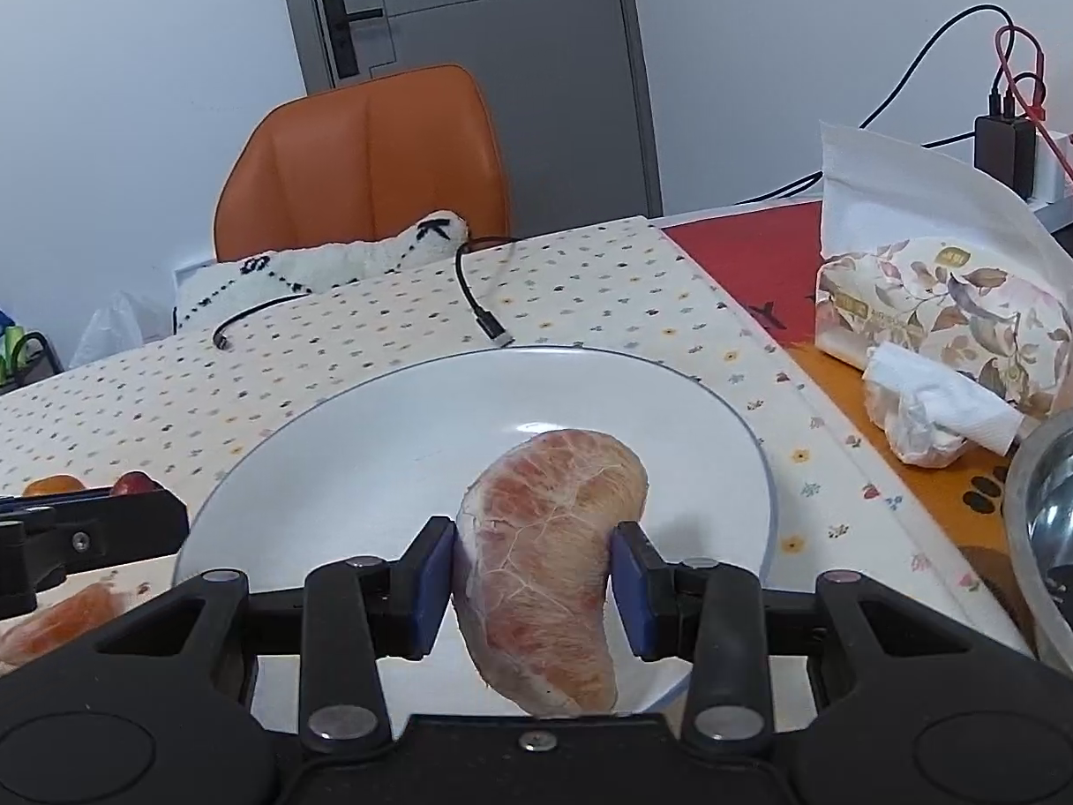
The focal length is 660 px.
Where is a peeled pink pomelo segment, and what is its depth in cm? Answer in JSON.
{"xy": [541, 515], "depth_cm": 12.6}
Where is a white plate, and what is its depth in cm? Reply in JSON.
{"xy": [354, 476], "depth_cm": 27.3}
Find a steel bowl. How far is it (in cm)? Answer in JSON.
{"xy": [1070, 492], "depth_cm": 16.0}
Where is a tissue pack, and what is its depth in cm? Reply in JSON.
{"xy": [957, 304], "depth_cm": 24.2}
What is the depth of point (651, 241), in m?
0.498
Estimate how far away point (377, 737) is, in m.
0.054
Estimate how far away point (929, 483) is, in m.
0.230
